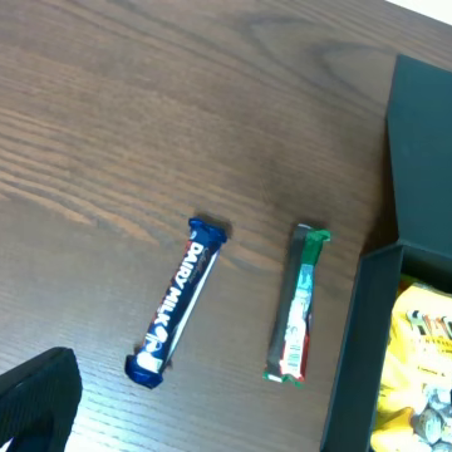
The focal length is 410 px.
Q: Sideways, where's the green packet @ [286, 362] compared to the fingertips? (Unit: cm) Round it. Leave out the unit. Count right as positive.
A: 2
